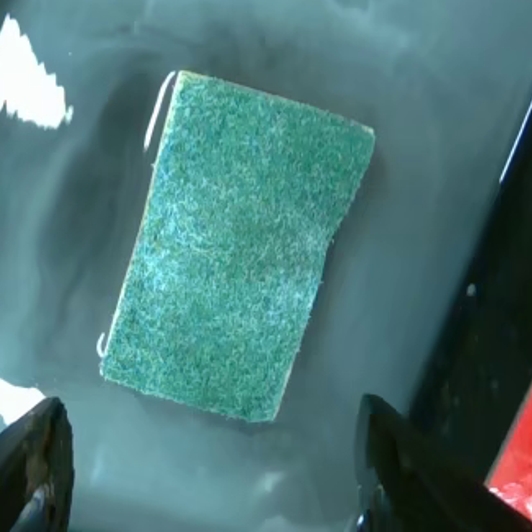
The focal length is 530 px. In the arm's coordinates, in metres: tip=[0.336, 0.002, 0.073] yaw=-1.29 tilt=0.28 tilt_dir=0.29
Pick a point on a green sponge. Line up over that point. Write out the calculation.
Green sponge: pixel (262, 162)
Where the gripper would land: (211, 325)
Gap right in the image: about 0.013 m
Gap up in the image: about 0.045 m
Image right, in the arm's axes = (cos(yaw), sin(yaw)) = (cos(-1.29), sin(-1.29)) = (0.277, -0.961)
Image up, in the arm's axes = (-sin(yaw), cos(yaw)) = (0.961, 0.277)
Move = gap right * image right + gap up * image up = 0.013 * (0.277, -0.961) + 0.045 * (0.961, 0.277) = (0.047, 0.000) m
Target = tip + move = (0.336, 0.002) + (0.047, 0.000) = (0.383, 0.002) m
Length of the move = sqrt(0.047^2 + 0.000^2) = 0.047 m
Lined up to begin with (within 0.02 m)? 0.047 >= 0.02, so no
